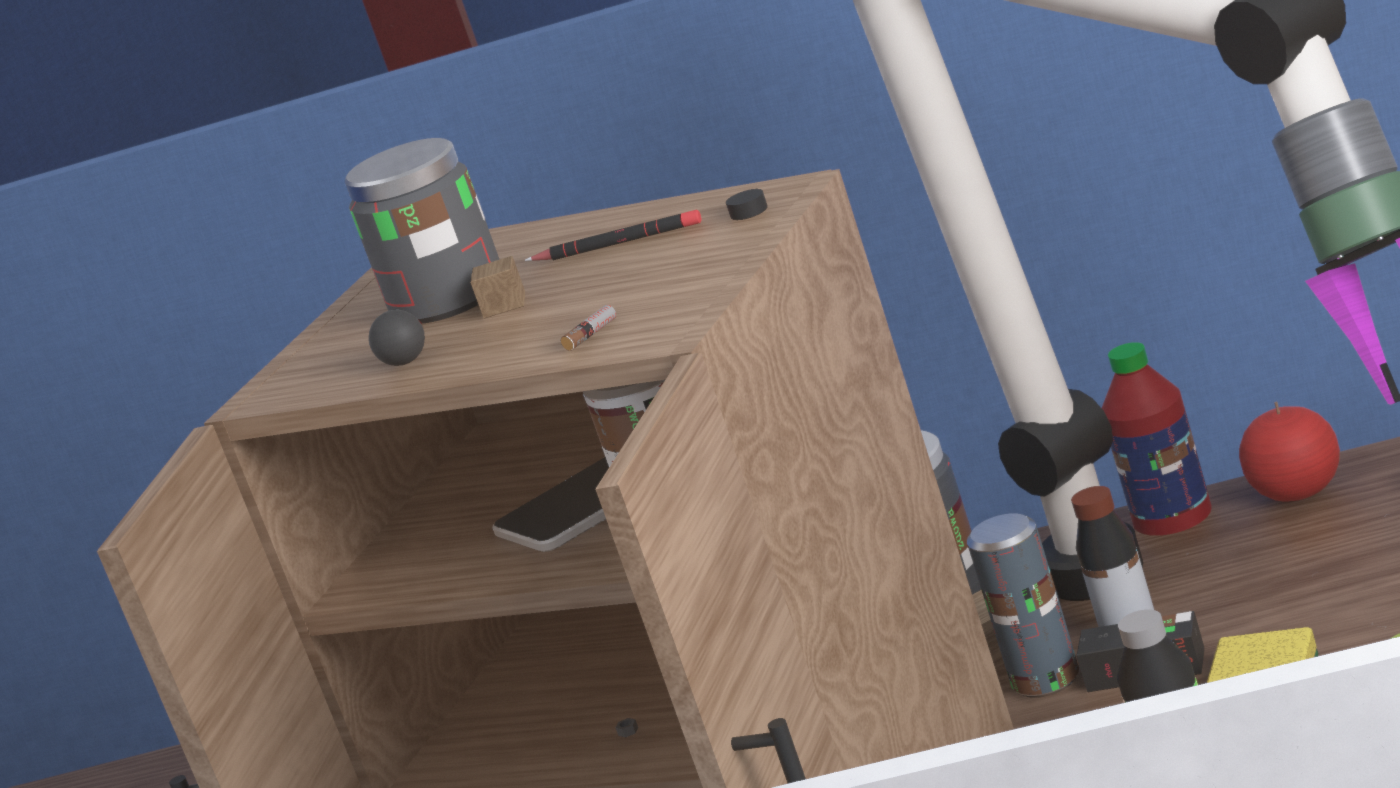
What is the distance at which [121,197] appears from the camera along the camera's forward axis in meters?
2.738

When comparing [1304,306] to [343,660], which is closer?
[343,660]

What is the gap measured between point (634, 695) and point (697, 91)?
2.621 feet

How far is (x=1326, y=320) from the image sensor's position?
2.706 meters

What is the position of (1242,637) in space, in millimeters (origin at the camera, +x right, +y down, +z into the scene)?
(397, 178, 2126)

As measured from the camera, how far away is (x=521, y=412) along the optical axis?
216.1cm

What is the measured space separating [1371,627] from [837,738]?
490mm

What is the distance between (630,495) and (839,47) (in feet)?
3.635

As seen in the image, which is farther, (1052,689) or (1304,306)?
(1304,306)

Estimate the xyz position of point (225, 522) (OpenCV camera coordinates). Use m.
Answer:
(-0.308, 0.083, 1.885)

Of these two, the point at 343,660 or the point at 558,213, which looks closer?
the point at 343,660

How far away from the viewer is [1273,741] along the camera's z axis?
1.557 meters

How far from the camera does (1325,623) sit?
215.7 cm

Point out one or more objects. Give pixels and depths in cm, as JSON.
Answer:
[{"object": "nut", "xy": [626, 727], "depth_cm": 197.3}, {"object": "pen", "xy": [619, 236], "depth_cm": 196.9}]

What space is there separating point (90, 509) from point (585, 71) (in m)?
0.677

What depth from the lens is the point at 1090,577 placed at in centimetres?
218.2

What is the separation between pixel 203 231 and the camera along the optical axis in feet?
9.010

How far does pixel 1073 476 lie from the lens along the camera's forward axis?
2279 millimetres
